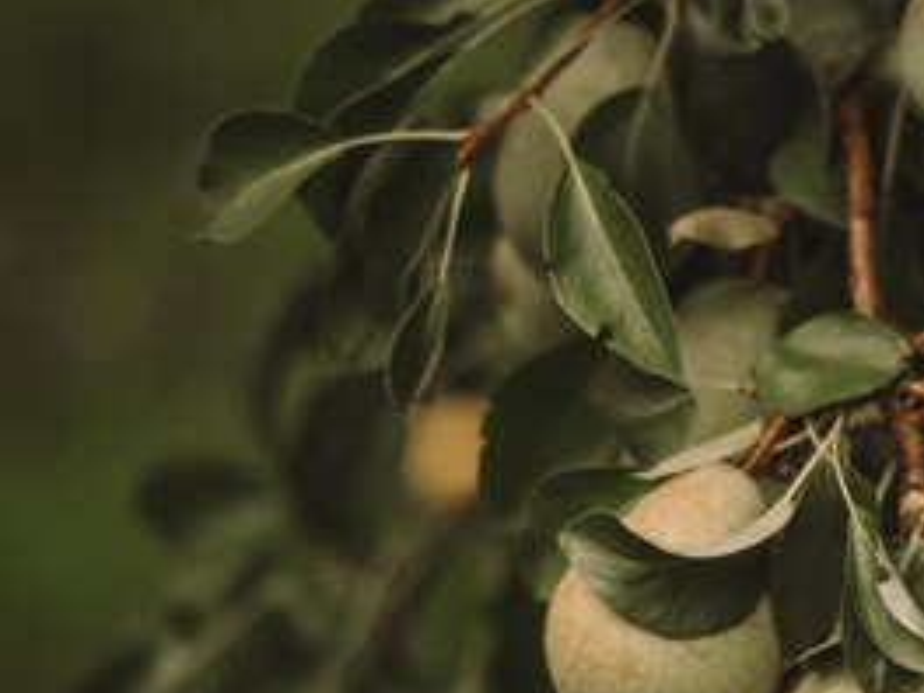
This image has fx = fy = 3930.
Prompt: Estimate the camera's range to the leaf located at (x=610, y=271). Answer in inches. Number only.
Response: 39.8

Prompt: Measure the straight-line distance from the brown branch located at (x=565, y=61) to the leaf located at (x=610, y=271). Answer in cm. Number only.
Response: 7.6

